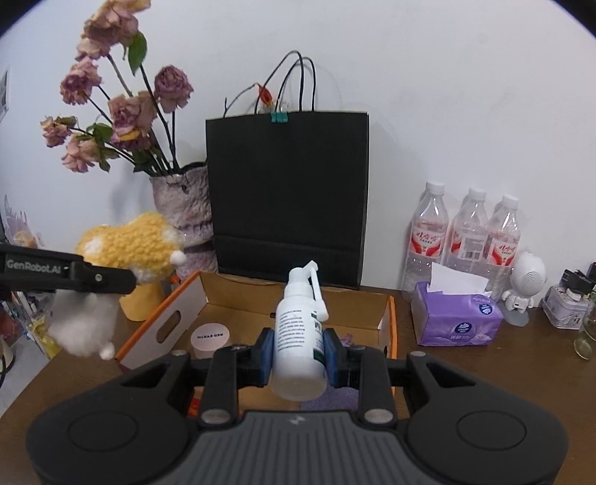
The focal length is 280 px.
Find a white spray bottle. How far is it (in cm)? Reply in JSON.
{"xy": [300, 332], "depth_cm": 13.1}
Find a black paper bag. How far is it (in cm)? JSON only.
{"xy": [287, 194], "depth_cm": 39.1}
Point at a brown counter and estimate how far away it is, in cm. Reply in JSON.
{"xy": [484, 366], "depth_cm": 33.8}
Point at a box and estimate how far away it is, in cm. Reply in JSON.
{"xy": [248, 301], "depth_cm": 46.6}
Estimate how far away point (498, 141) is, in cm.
34.4
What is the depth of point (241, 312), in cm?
47.4
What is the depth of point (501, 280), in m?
0.406
